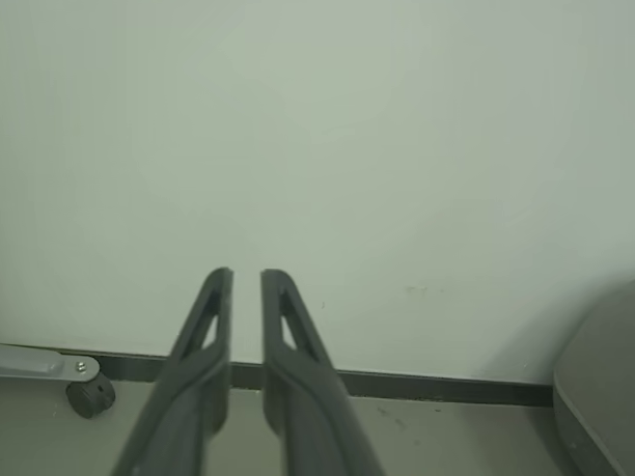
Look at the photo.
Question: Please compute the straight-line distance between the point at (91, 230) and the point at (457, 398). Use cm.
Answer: 66

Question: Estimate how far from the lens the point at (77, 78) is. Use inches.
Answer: 21

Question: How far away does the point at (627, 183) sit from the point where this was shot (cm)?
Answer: 72

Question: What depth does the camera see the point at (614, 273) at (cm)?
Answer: 79

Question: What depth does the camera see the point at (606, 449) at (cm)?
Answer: 70

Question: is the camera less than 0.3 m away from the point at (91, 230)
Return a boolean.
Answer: False

